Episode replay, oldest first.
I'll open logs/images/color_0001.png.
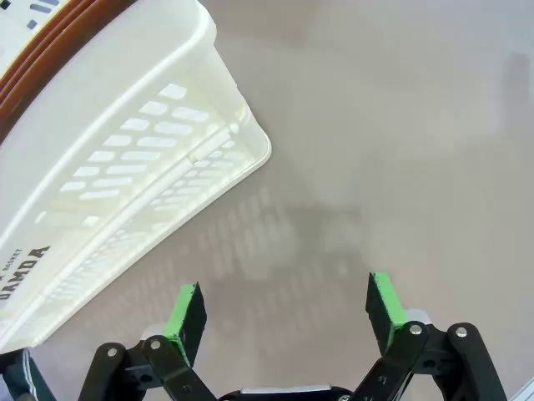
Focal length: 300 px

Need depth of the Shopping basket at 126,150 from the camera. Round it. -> 12 cm
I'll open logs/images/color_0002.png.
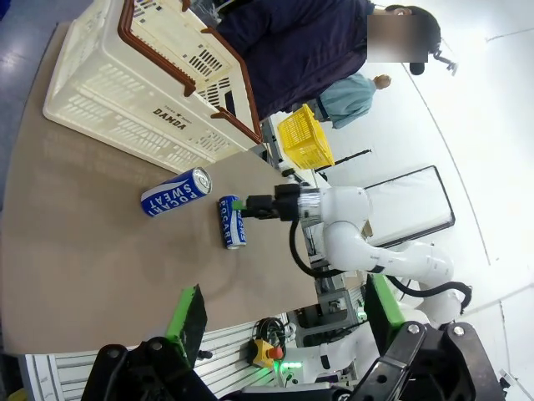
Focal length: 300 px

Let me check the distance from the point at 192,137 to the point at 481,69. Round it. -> 536 cm
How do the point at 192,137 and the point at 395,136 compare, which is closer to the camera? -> the point at 192,137
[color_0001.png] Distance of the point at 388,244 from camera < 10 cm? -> no
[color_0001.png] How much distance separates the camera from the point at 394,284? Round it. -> 23 cm
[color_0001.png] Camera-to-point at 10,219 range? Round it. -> 9 cm
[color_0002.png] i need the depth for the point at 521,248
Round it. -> 321 cm
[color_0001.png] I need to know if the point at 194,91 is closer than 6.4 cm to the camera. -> no
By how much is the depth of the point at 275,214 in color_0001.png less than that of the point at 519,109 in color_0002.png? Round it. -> 318 cm
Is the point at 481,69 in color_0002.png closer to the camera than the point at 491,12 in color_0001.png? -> no
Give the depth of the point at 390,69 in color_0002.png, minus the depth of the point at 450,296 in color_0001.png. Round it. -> 438 cm
